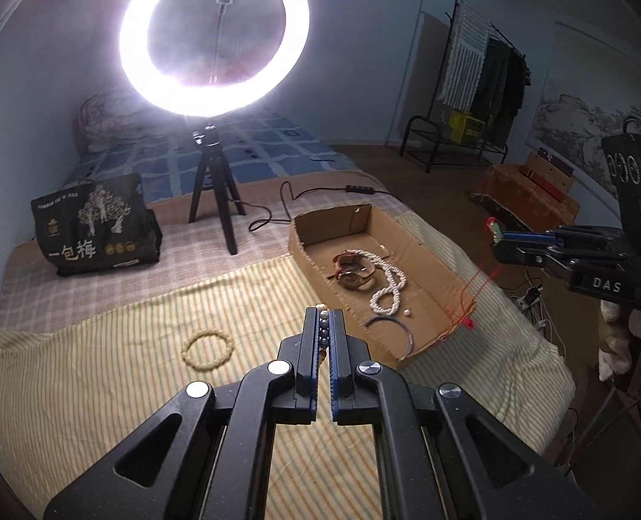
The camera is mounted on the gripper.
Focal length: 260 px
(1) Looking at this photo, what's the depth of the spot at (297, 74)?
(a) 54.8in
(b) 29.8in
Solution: a
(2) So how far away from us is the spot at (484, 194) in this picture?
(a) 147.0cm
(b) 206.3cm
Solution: a
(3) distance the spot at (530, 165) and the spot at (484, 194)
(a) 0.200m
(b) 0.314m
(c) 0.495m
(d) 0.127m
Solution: c
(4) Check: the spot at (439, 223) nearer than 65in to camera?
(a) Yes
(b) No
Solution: a
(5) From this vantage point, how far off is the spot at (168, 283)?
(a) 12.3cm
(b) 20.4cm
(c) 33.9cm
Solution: c
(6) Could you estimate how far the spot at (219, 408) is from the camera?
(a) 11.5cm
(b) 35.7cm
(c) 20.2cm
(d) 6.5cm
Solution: d
